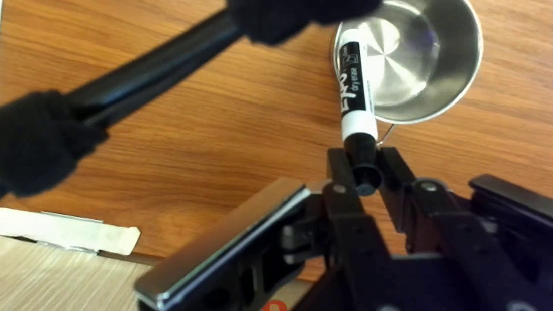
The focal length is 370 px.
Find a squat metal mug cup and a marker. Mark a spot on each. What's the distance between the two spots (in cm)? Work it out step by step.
Squat metal mug cup: at (420, 32), depth ~ 29.6 cm
Marker: at (360, 135), depth ~ 16.7 cm
Difference in the image plane ~ 10.6 cm
Depth difference = 29.6 - 16.7 = 12.9 cm
Straight-line distance = sqrt(difference in the image plane**2 + depth difference**2) = sqrt(10.6**2 + 12.9**2) = 16.7 cm
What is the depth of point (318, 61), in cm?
30.7
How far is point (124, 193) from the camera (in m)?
0.308
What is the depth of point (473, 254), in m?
0.090
